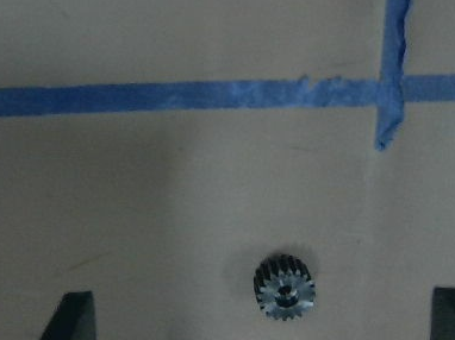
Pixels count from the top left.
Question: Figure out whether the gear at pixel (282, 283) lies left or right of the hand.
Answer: Hmm, right.

